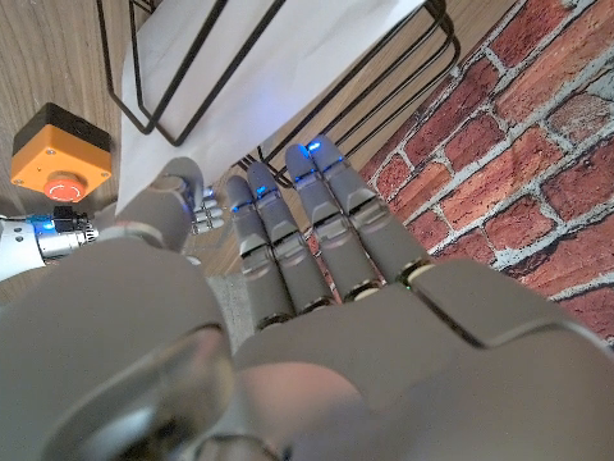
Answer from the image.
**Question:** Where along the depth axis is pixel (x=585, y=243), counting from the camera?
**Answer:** 0.368 m

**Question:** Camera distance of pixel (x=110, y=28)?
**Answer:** 0.272 m

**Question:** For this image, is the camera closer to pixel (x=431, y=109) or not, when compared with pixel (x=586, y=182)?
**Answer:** no

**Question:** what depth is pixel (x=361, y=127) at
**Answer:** 0.541 m

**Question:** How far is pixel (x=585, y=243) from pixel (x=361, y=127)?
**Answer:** 0.361 m

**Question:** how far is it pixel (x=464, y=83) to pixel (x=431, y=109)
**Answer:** 0.063 m

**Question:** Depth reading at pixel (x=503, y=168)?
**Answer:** 0.441 m

